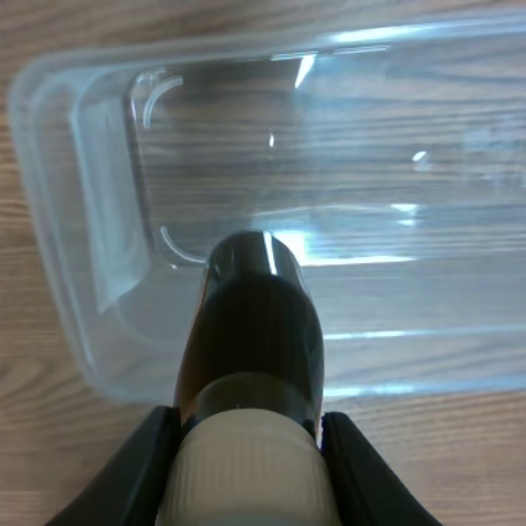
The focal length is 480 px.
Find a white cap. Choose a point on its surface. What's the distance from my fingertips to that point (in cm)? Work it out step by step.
Where the fingertips would meet: pixel (243, 432), depth ≈ 9.5 cm
White cap: pixel (247, 479), depth ≈ 6.8 cm
Forward = object depth - fingertip depth = 6.8 - 9.5 = -2.7 cm
Right of the fingertips ≈ 0.1 cm
Down from the fingertips ≈ -0.3 cm
Distance = √(forward² + right² + down²) = √((-2.7)² + 0.1² + (-0.3)²) = 2.7 cm
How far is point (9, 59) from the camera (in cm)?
23.1
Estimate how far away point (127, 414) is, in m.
0.329
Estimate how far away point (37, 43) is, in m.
0.228
